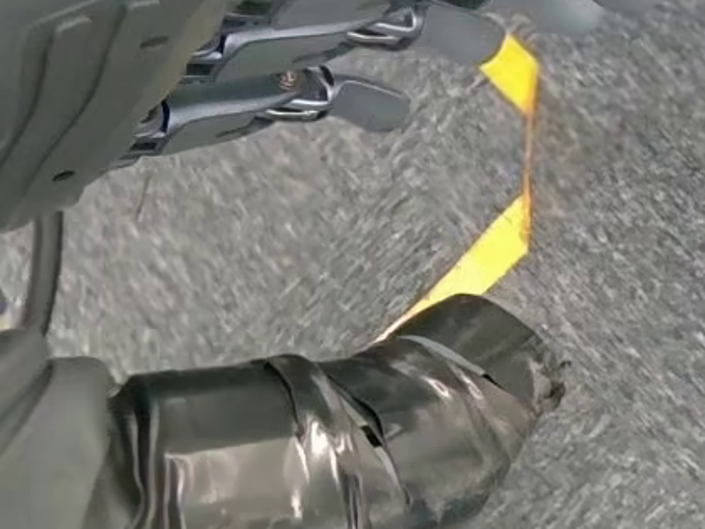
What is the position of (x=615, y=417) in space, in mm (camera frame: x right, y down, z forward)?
(187, 109, 488)

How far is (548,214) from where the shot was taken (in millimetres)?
512

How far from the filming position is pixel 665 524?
473mm

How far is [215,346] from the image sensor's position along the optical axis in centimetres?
56.4

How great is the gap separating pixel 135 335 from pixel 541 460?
31.5 centimetres

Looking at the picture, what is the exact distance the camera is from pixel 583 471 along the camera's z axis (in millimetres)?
490

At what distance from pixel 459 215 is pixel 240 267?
16.6cm

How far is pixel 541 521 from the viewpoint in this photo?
494mm

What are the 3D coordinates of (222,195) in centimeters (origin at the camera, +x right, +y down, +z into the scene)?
(-9.2, -5.0, 56.9)

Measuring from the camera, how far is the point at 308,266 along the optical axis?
55.1 centimetres

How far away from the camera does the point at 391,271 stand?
21.10 inches

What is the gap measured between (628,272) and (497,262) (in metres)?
0.095

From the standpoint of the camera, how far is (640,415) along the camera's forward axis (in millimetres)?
484

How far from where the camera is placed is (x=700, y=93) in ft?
1.620

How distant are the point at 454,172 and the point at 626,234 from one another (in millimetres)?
134

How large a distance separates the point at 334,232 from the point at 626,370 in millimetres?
235

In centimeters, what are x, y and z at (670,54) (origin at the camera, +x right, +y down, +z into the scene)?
(23.0, -15.4, 50.1)

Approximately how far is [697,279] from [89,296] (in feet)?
1.475
